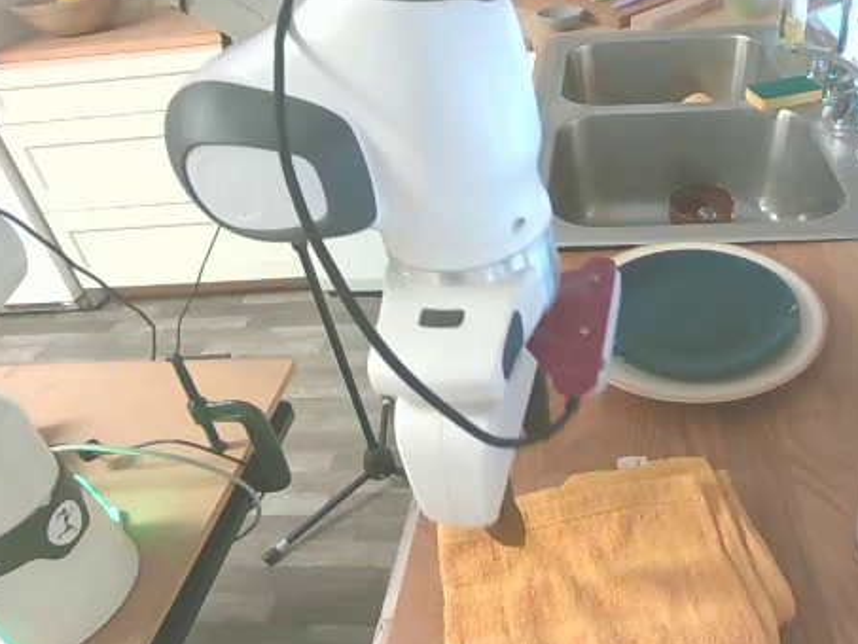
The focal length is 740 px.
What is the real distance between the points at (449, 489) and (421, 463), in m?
0.019
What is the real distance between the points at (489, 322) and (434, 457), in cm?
6.8
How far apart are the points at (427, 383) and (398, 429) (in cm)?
3.2
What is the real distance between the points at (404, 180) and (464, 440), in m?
0.121
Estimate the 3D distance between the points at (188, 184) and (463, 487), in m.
0.190
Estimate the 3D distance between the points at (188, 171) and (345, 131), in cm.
8.2
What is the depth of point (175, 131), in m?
0.331
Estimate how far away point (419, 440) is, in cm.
34.5
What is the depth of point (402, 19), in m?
0.291
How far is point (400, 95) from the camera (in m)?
0.303
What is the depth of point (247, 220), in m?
0.343
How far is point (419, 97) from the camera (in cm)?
30.2
